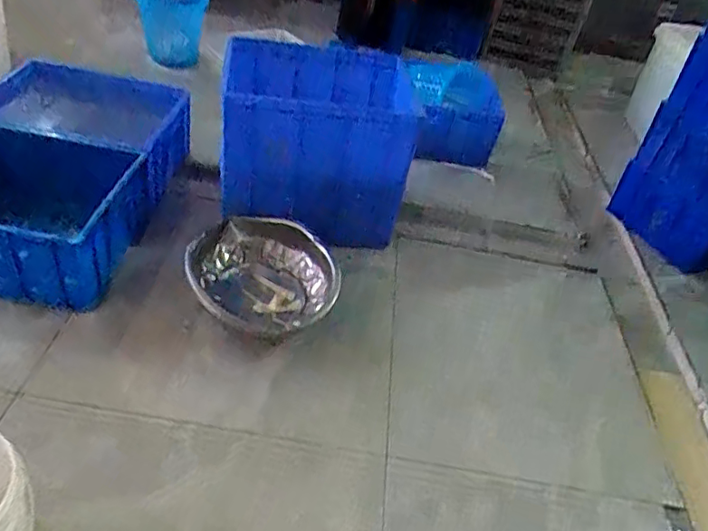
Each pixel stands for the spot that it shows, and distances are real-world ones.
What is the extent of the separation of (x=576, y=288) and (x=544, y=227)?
34.9cm

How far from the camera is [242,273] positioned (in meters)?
1.502

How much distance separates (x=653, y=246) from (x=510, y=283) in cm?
66.9

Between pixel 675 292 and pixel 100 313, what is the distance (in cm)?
167.0

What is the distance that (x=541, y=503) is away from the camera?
1.175 metres

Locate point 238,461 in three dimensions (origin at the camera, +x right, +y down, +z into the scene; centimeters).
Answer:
(-24.4, 41.5, 118.6)

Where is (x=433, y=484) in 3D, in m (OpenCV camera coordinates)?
(0.173, 0.477, 1.222)

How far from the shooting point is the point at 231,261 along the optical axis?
4.899 ft

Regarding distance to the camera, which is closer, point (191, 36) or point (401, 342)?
point (401, 342)

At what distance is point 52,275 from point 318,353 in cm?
66.7

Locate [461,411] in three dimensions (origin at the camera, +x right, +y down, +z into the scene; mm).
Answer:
(259, 353, 1353)

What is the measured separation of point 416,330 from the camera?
152.3cm

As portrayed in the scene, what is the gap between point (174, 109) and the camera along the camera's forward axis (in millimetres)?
1742

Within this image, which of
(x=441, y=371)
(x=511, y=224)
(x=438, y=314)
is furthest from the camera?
(x=511, y=224)

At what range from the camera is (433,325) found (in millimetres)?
1543

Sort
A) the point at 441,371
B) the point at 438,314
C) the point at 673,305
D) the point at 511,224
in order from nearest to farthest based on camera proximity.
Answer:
the point at 441,371 → the point at 438,314 → the point at 673,305 → the point at 511,224

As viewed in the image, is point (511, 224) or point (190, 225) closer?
point (190, 225)

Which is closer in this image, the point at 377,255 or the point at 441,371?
the point at 441,371

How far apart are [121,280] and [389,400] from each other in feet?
2.525

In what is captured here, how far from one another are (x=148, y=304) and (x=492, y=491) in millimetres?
956

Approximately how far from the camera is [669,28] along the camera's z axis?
1564 mm

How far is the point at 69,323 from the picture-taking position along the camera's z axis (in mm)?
1358

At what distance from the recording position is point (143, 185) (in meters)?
1.627
